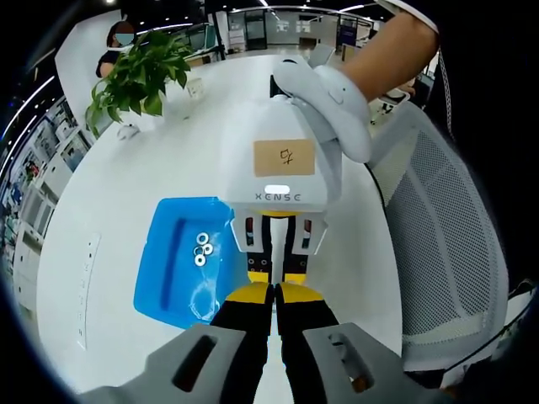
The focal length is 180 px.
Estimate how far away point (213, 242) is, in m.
0.24
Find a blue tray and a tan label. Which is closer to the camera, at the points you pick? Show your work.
Blue tray: at (180, 294), depth ≈ 19.9 cm
Tan label: at (278, 157), depth ≈ 7.4 cm
Depths: 7.4 < 19.9
Closer: tan label
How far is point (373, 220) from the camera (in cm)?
25.4
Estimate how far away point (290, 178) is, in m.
0.07
